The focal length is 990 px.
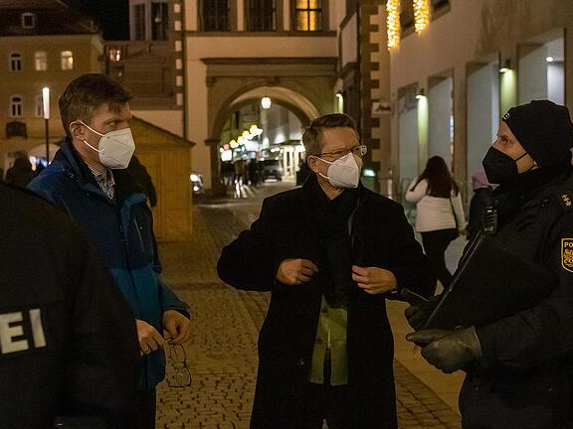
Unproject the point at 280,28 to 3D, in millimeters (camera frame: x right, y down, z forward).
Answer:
(-278, -8018, 42535)

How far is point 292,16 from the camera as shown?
42.8 metres

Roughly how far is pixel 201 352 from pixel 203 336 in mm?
847

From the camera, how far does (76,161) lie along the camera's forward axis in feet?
11.7

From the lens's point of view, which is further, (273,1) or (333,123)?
(273,1)

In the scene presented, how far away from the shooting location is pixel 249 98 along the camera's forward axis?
48.5 metres

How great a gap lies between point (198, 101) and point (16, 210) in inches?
1601

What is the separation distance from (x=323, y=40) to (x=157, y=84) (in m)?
34.1

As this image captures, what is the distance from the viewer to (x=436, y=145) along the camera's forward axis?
2321 cm

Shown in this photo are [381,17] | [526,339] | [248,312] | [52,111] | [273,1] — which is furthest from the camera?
[52,111]

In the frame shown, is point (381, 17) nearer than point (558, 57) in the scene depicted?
No

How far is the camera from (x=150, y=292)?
3598 millimetres

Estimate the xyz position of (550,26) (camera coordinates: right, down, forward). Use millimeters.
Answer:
(4038, -2882, 15093)

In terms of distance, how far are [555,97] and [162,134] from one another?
751cm

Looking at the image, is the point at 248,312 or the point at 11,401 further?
the point at 248,312

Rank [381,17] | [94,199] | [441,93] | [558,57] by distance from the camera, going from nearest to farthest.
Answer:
[94,199] → [558,57] → [441,93] → [381,17]

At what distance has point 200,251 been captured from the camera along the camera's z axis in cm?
1792

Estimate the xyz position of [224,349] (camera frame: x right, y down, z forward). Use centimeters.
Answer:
(-54, 117, 859)

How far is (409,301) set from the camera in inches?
135

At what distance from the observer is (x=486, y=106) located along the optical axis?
1987 cm

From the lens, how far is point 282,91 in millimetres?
47222

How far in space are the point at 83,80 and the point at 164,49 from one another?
7186 centimetres

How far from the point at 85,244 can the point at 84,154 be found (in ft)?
6.13
